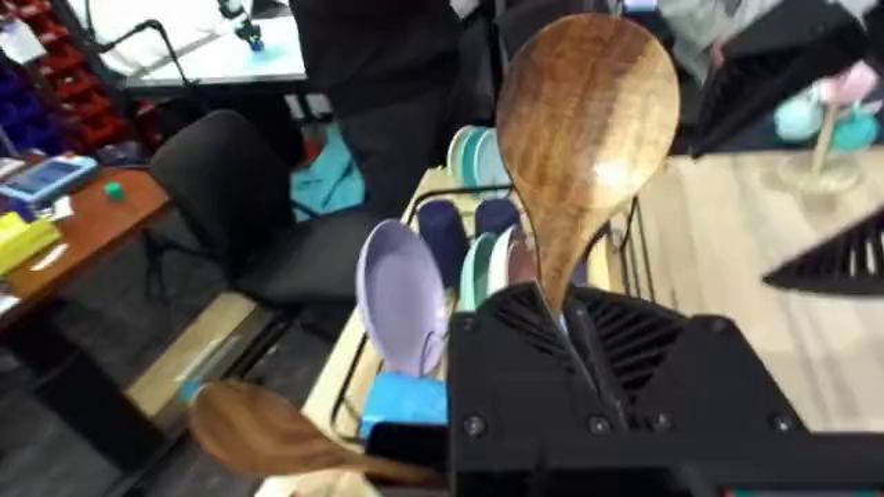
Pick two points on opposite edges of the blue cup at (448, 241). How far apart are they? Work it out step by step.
Real size: about 4.8 cm
Edges: (431, 250), (464, 234)
Size in pixels = sqrt((464 - 431)^2 + (250 - 234)^2) = 37 px
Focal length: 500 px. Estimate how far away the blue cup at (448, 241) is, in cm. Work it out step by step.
Distance = focal length * real size / size in pixels = 500 * 4.8 / 37 = 64.9 cm
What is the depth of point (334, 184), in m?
2.15
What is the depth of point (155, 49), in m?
2.15
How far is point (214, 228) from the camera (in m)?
1.40
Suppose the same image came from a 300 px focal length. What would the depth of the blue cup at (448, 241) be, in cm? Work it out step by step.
Distance = focal length * real size / size in pixels = 300 * 4.8 / 37 = 38.9 cm
